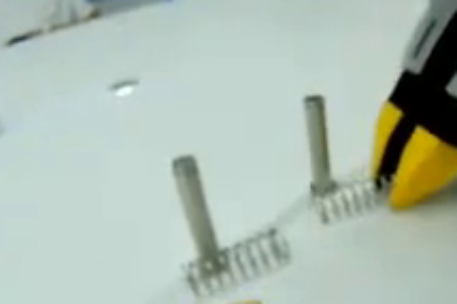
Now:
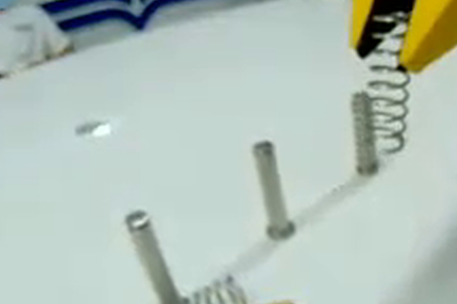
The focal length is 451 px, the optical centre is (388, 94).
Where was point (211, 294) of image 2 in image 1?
[253, 246]
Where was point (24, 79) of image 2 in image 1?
[54, 40]
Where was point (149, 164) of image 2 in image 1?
[187, 121]
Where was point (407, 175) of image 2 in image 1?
hidden
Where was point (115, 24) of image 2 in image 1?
out of view
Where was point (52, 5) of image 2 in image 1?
out of view
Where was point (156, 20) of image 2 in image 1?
out of view
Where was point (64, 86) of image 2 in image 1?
[97, 46]
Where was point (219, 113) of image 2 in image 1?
[258, 76]
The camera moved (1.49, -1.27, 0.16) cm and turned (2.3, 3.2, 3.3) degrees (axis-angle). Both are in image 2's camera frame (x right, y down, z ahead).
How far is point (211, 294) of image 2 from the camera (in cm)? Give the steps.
In image 1: (253, 246)
Lens distortion: too large to triangulate
Depth by eye ≈ 20.0 cm
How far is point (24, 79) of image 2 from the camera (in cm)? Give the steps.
In image 1: (54, 40)
Lens distortion: too large to triangulate
Depth by eye ≈ 67.4 cm
